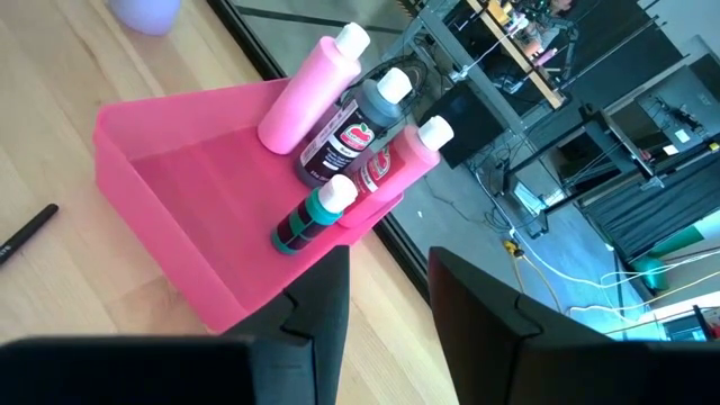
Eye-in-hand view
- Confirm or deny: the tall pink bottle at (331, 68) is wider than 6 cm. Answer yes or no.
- No.
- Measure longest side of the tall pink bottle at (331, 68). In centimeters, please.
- 16.4 cm.
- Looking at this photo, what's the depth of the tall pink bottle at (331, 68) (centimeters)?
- 34.6 cm.
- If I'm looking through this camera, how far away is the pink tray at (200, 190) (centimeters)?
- 33.7 cm.
